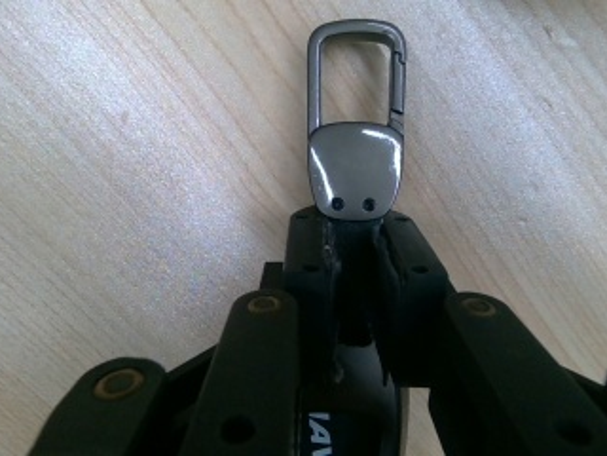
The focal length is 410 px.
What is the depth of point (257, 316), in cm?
7.0
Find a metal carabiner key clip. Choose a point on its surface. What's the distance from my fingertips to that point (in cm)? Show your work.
Where the fingertips would meet: at (346, 251), depth ~ 11.2 cm
Metal carabiner key clip: at (355, 147), depth ~ 8.2 cm
Ahead = object depth - fingertip depth = 8.2 - 11.2 = -3.0 cm
Right of the fingertips ~ -0.1 cm
Down from the fingertips ~ -2.2 cm
Distance = sqrt(ahead**2 + right**2 + down**2) = sqrt((-3.0)**2 + (-0.1)**2 + (-2.2)**2) = 3.7 cm
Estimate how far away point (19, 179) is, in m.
0.102
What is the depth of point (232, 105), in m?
0.100
